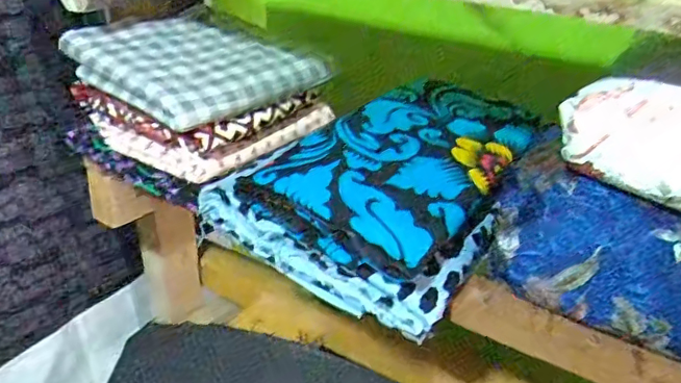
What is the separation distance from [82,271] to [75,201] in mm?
93

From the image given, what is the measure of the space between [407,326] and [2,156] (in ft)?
1.461

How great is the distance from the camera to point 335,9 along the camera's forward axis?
32.23 inches

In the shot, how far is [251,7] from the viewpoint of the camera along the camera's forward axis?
0.805m

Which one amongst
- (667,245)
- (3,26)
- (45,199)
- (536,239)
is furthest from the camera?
(45,199)

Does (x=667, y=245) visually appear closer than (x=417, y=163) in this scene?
Yes

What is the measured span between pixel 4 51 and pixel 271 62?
256 millimetres

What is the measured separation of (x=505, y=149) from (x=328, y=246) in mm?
186

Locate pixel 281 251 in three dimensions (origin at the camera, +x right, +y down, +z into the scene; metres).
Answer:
(-0.043, 0.044, 0.429)

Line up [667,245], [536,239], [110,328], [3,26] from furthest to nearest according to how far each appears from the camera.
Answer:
[110,328]
[3,26]
[536,239]
[667,245]

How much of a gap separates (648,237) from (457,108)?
229mm

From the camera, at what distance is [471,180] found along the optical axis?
45.4 centimetres

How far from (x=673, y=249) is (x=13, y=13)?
58.0 centimetres

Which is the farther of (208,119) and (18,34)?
(18,34)

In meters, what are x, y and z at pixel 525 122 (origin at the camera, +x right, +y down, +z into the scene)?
(0.183, -0.069, 0.582)

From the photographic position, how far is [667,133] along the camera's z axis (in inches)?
13.39

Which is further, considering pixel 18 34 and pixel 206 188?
pixel 18 34

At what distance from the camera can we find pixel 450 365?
61.3 centimetres

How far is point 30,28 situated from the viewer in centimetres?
56.9

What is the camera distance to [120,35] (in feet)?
1.737

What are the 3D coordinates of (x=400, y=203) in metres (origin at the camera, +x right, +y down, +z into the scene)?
(0.042, 0.008, 0.411)

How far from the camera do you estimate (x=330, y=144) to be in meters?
0.460

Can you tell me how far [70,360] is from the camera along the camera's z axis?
0.733 metres
